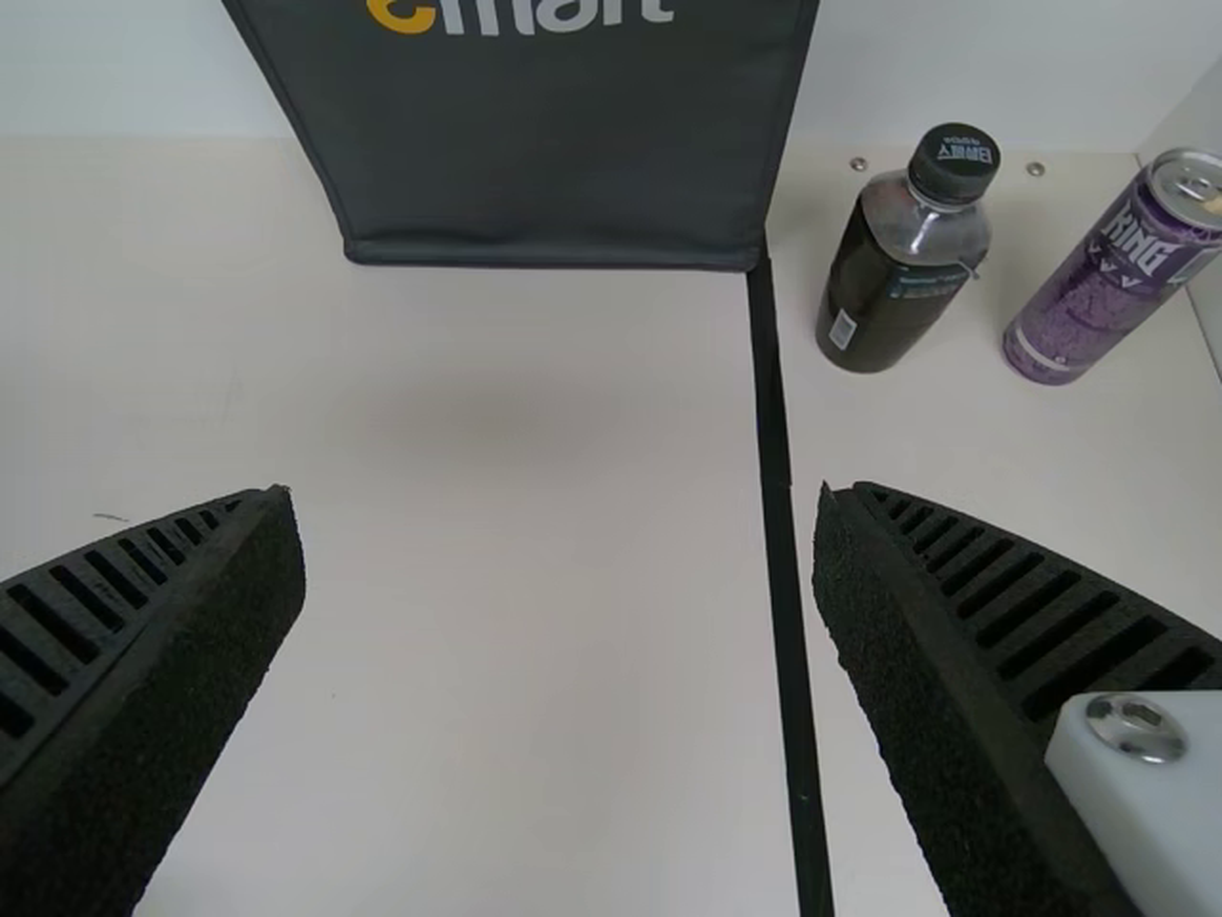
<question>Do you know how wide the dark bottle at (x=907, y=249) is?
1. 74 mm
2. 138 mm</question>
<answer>1</answer>
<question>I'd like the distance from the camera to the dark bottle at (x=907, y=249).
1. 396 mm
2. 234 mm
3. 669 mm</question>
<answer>1</answer>
